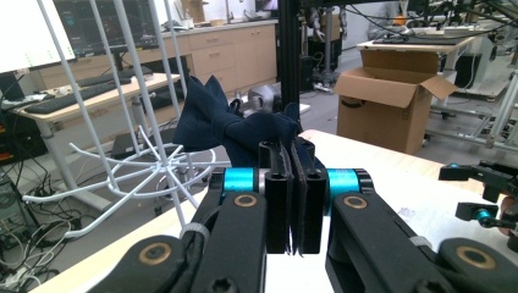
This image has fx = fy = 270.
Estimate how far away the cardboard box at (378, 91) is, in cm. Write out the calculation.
Physical size ~ 60.5 cm
Opposite edges: (337, 81), (429, 105)
Size in pixels = sqrt((429 - 337)**2 + (105 - 81)**2) = 95 px
Depth = focal length * physical size / size in pixels = 270 * 60.5 / 95 = 171.9 cm
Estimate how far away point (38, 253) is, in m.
1.269
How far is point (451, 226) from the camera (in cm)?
42.6
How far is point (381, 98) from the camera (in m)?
1.622
